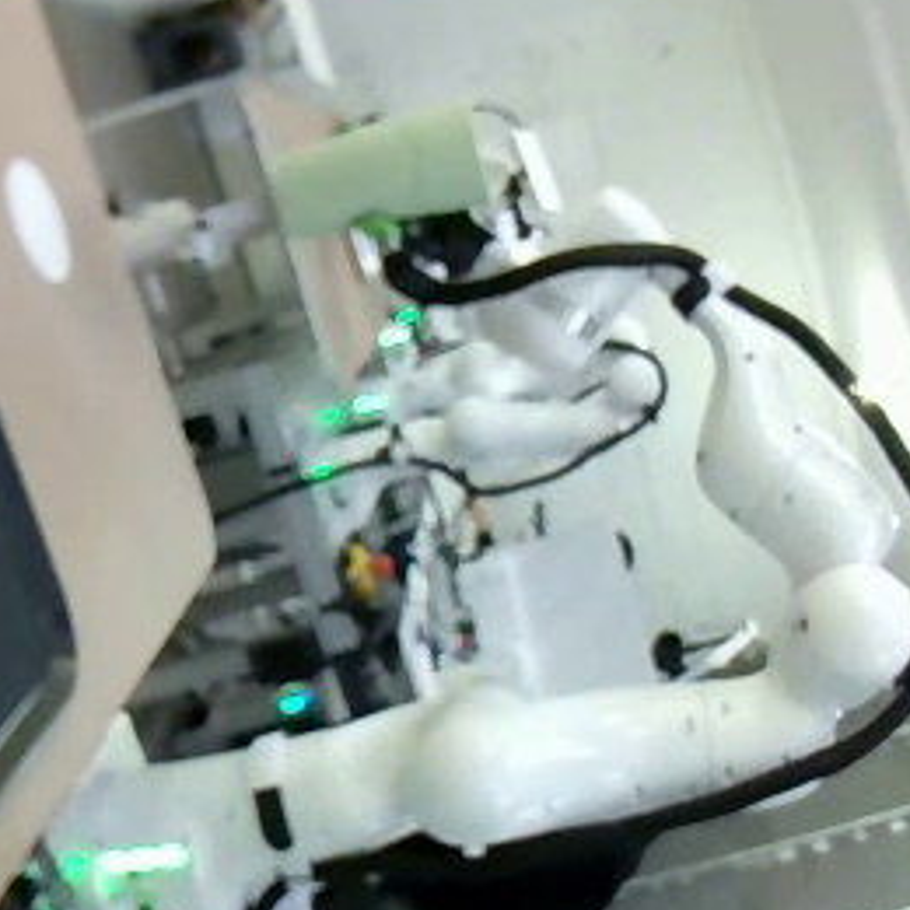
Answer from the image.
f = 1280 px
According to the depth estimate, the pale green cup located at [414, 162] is 38 inches from the camera.
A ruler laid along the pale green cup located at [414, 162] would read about 6 inches.
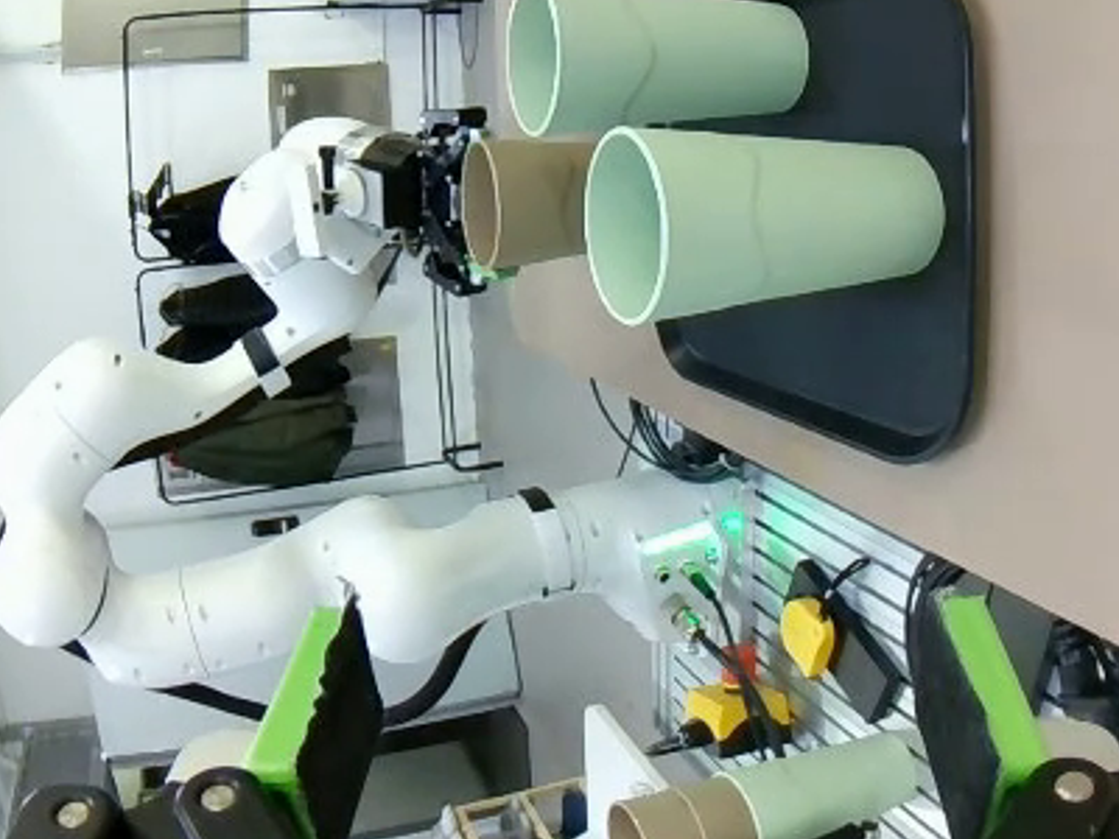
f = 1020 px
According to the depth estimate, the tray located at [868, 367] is 22 inches from the camera.
